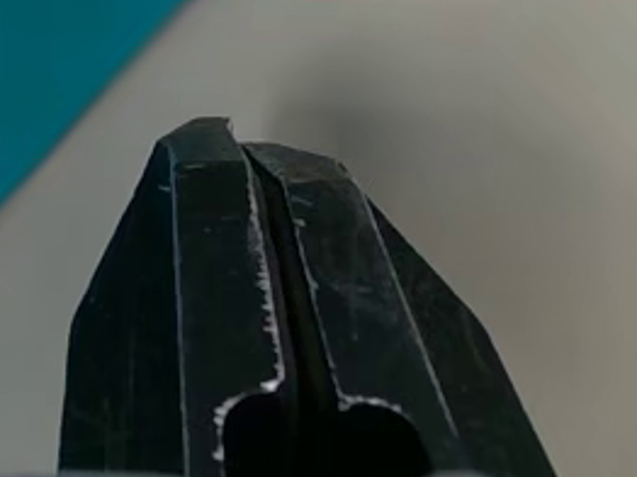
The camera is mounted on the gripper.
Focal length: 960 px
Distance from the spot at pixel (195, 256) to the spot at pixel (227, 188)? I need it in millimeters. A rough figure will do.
~8 mm

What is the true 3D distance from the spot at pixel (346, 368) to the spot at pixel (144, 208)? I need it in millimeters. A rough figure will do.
~20 mm

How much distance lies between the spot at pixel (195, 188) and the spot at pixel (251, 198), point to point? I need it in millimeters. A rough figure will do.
~4 mm

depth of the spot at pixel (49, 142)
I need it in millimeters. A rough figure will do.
~108 mm

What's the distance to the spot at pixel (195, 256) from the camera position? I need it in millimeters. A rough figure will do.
~68 mm

